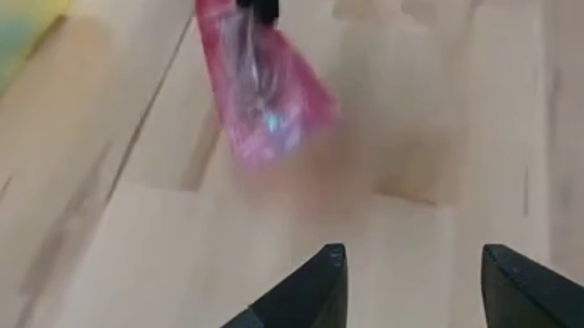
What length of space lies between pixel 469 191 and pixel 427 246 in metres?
0.038

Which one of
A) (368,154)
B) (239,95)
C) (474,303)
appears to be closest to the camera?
(474,303)

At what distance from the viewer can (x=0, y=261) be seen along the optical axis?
259 mm

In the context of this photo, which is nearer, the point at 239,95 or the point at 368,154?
the point at 239,95

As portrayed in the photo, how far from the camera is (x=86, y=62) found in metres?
0.323

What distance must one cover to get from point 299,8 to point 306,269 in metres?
0.267

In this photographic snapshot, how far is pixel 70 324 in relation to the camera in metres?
0.239

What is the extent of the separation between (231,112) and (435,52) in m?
0.135

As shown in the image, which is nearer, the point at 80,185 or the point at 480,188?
the point at 480,188

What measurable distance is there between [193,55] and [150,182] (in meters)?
0.089

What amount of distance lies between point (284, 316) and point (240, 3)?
20.5 centimetres

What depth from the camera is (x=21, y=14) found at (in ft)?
1.036

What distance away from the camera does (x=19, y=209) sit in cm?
27.4

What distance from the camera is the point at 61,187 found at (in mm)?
278

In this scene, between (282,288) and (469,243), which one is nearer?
(282,288)

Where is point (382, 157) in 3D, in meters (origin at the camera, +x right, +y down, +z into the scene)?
(0.048, -0.003, 0.264)

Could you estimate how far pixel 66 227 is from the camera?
0.870 feet

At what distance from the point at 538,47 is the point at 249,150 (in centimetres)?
19.0

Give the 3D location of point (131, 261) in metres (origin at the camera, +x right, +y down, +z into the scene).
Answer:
(-0.074, 0.047, 0.251)

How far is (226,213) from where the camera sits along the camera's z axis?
0.847 ft

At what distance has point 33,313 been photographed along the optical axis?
0.799 feet

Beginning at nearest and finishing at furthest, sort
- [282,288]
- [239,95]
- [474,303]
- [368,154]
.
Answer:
[282,288] < [474,303] < [239,95] < [368,154]

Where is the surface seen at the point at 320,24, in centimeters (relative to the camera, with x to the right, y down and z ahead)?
(1.9, -8.8, 32.1)
